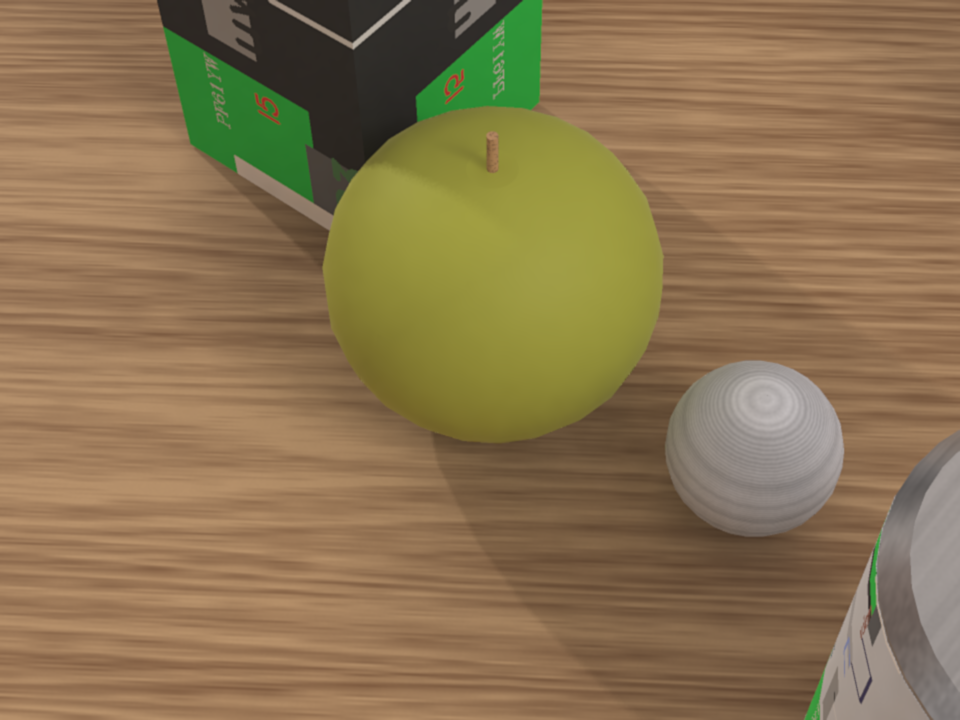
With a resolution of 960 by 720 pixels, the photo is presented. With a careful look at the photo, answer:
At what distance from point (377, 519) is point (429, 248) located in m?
0.07

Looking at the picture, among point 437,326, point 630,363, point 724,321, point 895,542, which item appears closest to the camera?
point 895,542

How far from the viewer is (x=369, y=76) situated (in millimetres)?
362

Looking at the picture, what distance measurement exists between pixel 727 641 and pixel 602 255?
0.09m

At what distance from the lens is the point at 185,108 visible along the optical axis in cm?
42.3

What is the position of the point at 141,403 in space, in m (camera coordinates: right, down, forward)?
(-0.084, 0.011, 0.386)

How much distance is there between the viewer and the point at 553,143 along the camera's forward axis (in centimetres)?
33.9

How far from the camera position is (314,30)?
13.98 inches

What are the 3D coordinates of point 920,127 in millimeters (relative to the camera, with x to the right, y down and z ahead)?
(124, -65, 437)

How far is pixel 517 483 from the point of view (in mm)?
371

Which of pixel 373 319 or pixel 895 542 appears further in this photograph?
pixel 373 319

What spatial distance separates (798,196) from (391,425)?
0.429 feet

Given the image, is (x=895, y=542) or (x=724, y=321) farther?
(x=724, y=321)

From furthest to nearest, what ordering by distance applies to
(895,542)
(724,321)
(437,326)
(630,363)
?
1. (724,321)
2. (630,363)
3. (437,326)
4. (895,542)

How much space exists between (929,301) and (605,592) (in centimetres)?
12.1

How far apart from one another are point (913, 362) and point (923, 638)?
17.3 cm

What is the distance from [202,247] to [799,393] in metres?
0.17

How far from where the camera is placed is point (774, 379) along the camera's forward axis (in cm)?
34.1

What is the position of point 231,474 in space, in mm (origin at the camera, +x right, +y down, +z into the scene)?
(-60, 27, 373)

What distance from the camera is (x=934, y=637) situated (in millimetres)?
227

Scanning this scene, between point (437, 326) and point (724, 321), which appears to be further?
point (724, 321)

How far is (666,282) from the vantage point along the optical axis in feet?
1.33

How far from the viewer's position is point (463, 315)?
325 millimetres
